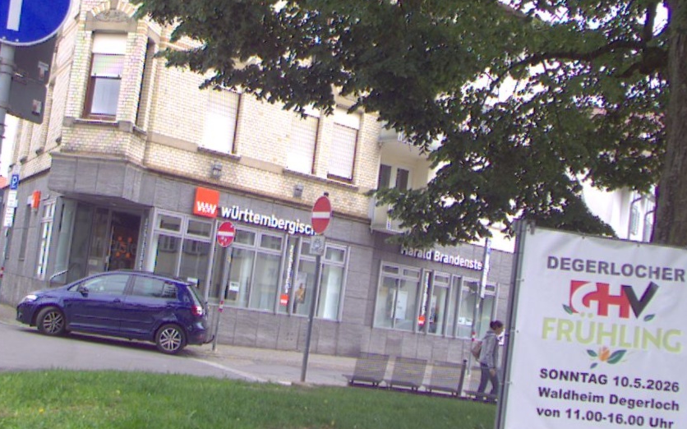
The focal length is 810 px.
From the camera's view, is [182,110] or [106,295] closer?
[106,295]

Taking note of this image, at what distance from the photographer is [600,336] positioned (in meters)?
7.15

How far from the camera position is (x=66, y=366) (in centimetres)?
1162

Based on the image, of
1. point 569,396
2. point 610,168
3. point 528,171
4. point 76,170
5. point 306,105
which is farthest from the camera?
point 76,170

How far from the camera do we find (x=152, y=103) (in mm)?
19824

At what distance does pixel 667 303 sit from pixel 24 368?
7882mm

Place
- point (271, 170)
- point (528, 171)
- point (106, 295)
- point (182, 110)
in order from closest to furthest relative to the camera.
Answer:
point (528, 171) < point (106, 295) < point (182, 110) < point (271, 170)

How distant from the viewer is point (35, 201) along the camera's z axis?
22684 millimetres

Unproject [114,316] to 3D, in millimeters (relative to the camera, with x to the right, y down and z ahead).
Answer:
(-4809, 2054, 16463)

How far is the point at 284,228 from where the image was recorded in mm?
22148

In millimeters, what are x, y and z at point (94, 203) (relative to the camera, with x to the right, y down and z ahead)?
(-6712, -288, 21186)

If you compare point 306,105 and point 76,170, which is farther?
point 76,170

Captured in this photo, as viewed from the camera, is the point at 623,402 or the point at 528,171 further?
the point at 528,171

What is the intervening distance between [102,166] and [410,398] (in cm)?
1033

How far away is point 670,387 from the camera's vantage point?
715 centimetres

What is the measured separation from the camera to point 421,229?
41.2ft

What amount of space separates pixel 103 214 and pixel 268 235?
18.7 feet

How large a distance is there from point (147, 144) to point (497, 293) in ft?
45.3

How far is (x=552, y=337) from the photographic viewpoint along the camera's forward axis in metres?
7.10

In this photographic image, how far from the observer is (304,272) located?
23470mm

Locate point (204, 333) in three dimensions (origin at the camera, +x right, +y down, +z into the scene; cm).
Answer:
(-299, 243, 1693)

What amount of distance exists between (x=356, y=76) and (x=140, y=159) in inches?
398

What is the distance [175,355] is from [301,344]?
6435 millimetres
